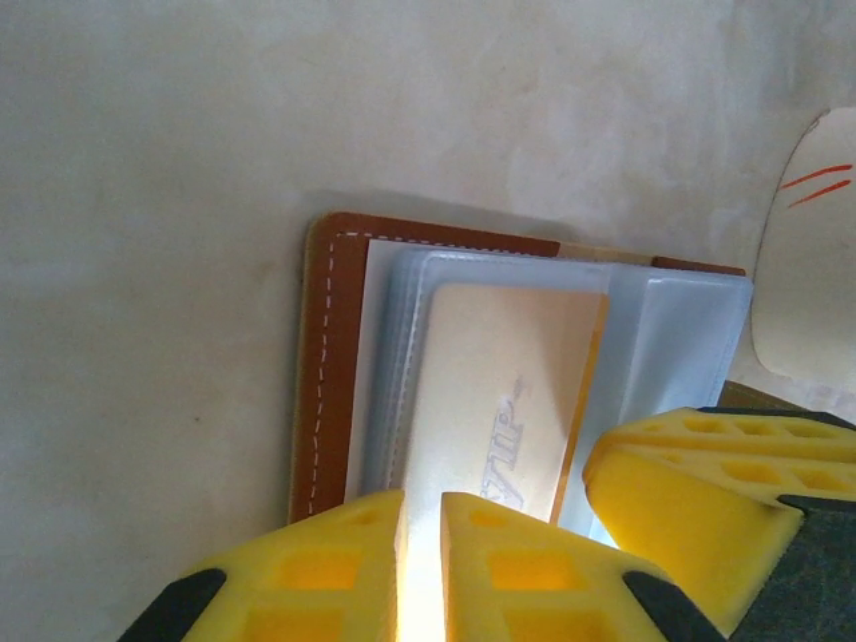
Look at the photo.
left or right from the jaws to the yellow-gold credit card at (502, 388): Right.
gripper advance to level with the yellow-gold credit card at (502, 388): 0.8 in.
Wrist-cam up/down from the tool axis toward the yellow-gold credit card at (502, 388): Up.
